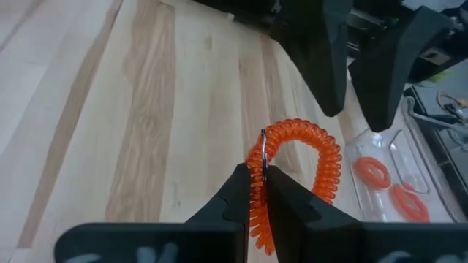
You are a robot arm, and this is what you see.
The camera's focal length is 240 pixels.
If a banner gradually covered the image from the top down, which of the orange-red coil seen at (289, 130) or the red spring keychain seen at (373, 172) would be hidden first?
the orange-red coil
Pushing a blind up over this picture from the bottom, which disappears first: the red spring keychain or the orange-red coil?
the red spring keychain
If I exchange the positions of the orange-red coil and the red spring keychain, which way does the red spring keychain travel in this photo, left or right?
left
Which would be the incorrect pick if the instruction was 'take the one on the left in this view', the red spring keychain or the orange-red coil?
the red spring keychain
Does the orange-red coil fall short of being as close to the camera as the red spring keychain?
no
